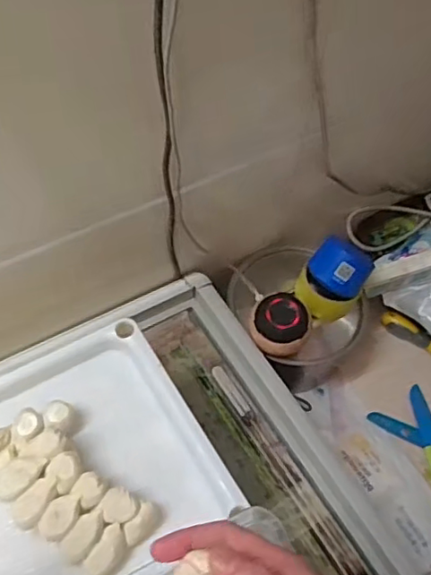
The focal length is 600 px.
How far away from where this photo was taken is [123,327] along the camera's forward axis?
2.166 feet

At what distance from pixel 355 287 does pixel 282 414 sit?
7.44 inches

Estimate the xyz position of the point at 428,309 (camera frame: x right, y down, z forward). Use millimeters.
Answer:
(293, 31, 816)

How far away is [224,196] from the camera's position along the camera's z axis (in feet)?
2.475

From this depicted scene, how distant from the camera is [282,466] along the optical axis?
69.5cm

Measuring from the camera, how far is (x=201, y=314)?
0.799 m

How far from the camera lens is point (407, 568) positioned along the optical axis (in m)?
0.622

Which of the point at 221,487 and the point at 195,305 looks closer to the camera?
the point at 221,487

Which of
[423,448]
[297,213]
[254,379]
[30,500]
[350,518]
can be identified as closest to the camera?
[30,500]

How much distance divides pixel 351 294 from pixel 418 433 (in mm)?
258

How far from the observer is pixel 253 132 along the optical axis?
706 millimetres

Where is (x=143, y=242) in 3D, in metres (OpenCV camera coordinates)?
(-0.089, -0.055, 0.759)

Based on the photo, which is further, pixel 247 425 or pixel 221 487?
pixel 247 425

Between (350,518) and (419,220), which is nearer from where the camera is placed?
(350,518)

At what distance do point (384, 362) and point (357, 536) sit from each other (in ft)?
1.043

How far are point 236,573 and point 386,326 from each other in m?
0.680

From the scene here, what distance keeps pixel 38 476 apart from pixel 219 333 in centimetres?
31.2

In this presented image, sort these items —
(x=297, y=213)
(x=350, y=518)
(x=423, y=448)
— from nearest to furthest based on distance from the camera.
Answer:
(x=350, y=518), (x=423, y=448), (x=297, y=213)

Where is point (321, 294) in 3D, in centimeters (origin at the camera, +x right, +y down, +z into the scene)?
(14.3, 1.0, 80.9)

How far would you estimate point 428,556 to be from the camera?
2.489ft

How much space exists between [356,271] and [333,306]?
0.231 ft

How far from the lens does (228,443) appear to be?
72.8 cm

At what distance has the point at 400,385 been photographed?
898 millimetres
